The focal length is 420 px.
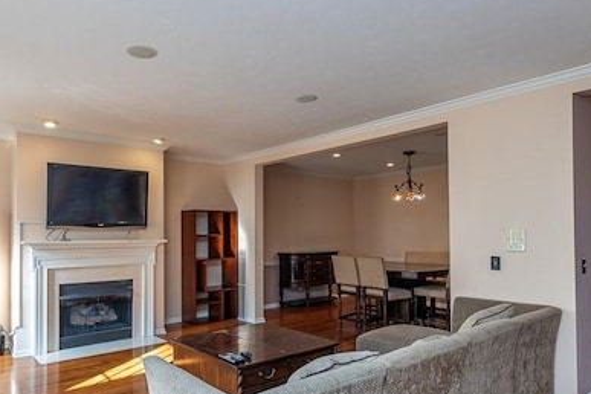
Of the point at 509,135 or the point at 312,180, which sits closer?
the point at 509,135

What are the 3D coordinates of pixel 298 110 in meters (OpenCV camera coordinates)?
(0.01, -0.84, 4.28)

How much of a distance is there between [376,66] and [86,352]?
4.32 m

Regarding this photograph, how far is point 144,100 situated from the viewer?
3.82 m

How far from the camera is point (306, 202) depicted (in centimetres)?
858

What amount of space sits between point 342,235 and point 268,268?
2.09 metres

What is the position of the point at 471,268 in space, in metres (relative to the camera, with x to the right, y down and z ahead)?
(1.56, 0.65, 3.89)

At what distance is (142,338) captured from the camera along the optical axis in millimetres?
5278

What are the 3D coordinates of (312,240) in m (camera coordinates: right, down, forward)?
(0.31, 0.91, 8.65)

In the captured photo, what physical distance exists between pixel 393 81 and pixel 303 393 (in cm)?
265

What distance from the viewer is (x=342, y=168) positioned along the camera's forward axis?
8345 millimetres

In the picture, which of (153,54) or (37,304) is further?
(37,304)

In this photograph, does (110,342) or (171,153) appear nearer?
(110,342)

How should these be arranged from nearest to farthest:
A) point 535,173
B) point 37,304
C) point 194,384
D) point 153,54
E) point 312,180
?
point 194,384
point 153,54
point 535,173
point 37,304
point 312,180

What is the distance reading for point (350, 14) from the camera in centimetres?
246

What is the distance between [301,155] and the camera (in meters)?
5.70

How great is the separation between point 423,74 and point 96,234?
13.7 feet

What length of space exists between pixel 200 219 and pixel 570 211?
487cm

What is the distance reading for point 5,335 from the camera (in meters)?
4.64

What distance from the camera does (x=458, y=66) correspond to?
10.7 feet

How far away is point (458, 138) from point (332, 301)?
15.9 ft

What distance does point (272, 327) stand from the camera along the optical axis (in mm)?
3724

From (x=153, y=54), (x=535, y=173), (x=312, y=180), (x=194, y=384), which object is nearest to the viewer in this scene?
(x=194, y=384)
